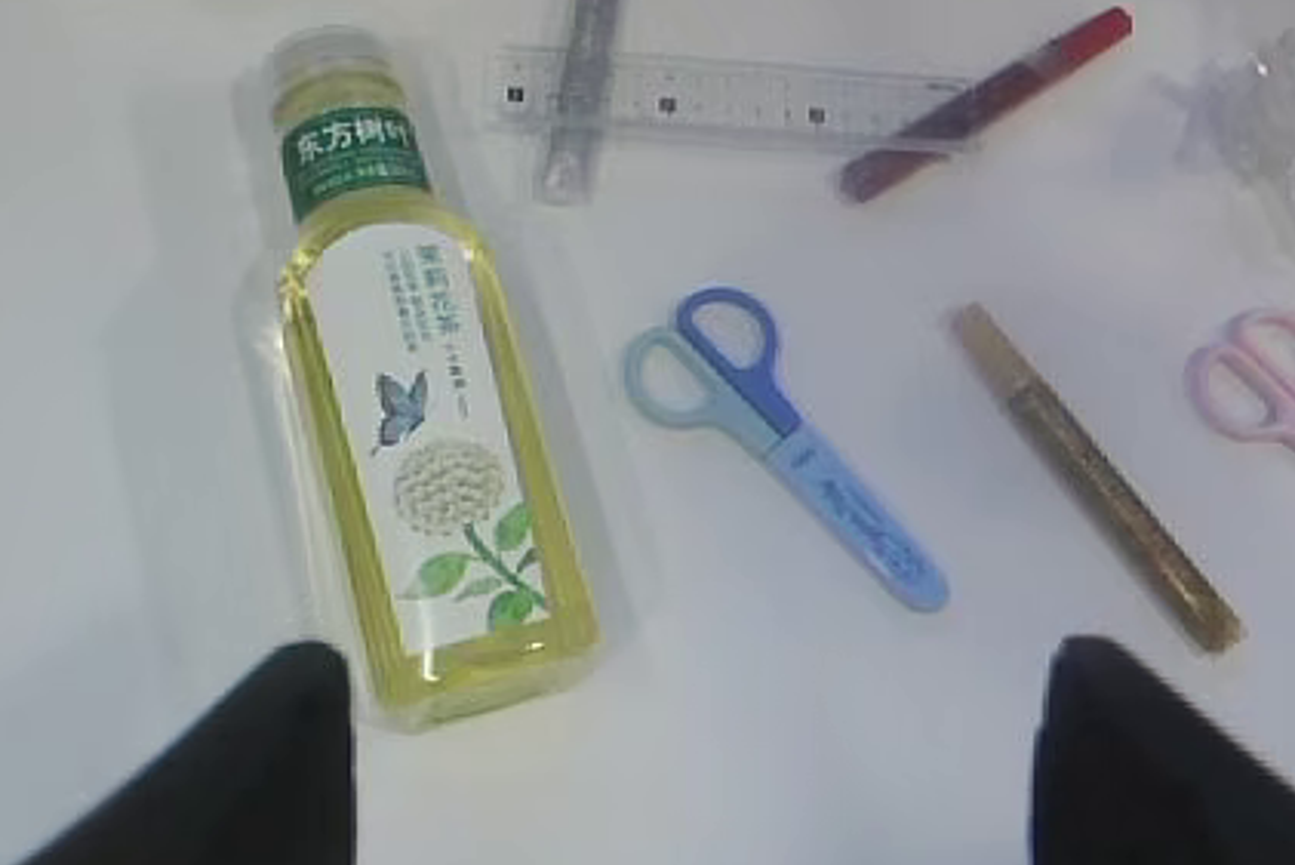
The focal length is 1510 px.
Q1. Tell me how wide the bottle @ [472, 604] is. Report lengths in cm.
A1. 5.9 cm.

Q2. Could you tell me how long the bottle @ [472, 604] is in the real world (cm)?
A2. 20.2 cm.

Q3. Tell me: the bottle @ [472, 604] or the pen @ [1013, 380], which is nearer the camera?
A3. The bottle.

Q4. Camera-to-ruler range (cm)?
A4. 51.1 cm.

